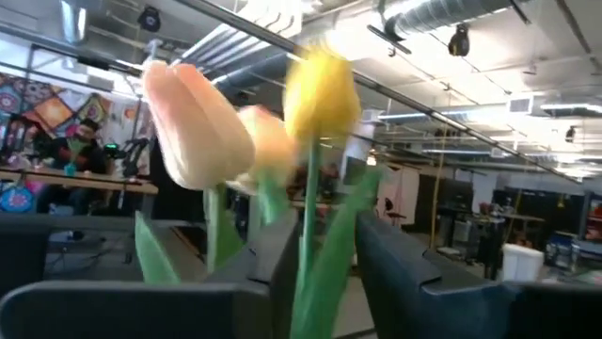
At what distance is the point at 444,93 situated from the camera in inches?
195.12

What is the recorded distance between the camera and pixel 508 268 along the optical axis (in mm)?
3854

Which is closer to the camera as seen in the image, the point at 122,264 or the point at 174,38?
the point at 122,264

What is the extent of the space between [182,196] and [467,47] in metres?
4.613

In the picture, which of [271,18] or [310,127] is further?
[271,18]

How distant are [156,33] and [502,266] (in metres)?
5.975

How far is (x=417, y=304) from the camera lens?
0.061 metres

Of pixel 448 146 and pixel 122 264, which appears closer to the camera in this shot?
pixel 122 264

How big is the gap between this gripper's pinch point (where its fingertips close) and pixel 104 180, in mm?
2868

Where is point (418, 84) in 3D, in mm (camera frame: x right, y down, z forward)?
(1830, -1393, 4825)

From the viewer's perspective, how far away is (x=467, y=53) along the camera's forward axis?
3.502 meters

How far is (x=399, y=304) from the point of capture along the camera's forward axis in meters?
0.069

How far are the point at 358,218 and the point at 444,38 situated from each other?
415.4cm

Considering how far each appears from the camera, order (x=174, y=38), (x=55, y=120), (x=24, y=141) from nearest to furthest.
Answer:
(x=24, y=141) < (x=55, y=120) < (x=174, y=38)

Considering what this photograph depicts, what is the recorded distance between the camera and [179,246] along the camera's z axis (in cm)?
391.8

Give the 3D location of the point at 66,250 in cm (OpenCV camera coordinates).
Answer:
(-202.7, 67.5, 258.4)

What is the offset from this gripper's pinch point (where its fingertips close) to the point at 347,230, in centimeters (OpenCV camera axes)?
(0.6, 0.1, -0.2)

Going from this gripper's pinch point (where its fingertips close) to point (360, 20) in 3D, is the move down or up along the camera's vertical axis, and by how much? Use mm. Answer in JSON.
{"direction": "up", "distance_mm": 1577}

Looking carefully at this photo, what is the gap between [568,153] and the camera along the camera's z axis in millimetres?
4897

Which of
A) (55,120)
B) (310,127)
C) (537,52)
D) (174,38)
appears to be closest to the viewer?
(310,127)

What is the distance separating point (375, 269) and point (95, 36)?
575.9cm

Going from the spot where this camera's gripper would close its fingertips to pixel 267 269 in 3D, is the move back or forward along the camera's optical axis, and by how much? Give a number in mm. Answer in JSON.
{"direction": "back", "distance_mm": 47}

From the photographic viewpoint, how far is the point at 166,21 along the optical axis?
4439mm

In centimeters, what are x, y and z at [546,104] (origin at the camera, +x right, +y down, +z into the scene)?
(354.7, -98.7, 438.1)

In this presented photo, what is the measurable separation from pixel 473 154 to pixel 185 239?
16.364 ft

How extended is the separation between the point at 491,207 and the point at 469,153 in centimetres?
100.5

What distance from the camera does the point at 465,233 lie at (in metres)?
5.209
